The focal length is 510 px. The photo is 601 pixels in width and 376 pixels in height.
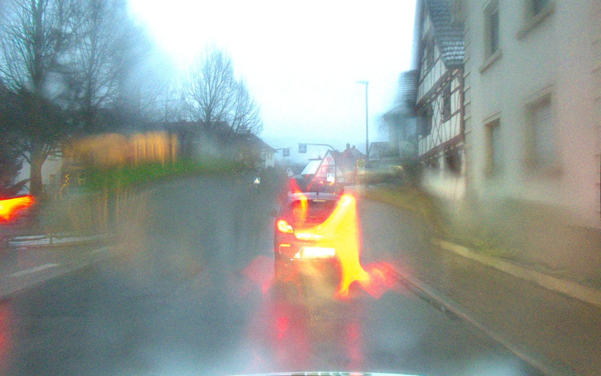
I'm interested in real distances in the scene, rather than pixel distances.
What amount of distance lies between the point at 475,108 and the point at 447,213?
383 centimetres

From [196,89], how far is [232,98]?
3745 millimetres

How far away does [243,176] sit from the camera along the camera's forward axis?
204 feet

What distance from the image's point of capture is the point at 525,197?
32.3 ft

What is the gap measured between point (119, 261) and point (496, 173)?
8.60m

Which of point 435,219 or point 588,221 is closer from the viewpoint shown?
point 588,221

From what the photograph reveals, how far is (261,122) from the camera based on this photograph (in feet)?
130

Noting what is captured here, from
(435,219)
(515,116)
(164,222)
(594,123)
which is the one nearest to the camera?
(594,123)

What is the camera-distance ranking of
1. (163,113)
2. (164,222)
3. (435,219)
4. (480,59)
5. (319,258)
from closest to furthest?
(319,258)
(480,59)
(435,219)
(164,222)
(163,113)

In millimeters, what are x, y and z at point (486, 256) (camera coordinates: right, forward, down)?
(3613, 10069, 1350)

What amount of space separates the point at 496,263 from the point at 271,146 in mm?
53587

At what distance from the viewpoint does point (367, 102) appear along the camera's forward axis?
2351 centimetres

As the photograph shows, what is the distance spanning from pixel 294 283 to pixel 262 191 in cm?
5418

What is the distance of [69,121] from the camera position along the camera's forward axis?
52.3ft

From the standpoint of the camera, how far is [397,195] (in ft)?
121

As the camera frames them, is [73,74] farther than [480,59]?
Yes

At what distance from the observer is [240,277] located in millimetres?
8701

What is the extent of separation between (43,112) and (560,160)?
53.3 ft

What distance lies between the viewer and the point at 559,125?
833 cm

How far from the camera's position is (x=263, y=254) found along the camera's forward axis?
27.6 ft

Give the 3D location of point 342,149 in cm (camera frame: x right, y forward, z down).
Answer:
(391, 5304, -353)

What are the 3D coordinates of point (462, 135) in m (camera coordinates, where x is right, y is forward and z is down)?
(4.77, 15.33, -1.42)

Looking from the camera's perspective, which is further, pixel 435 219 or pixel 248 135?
pixel 248 135
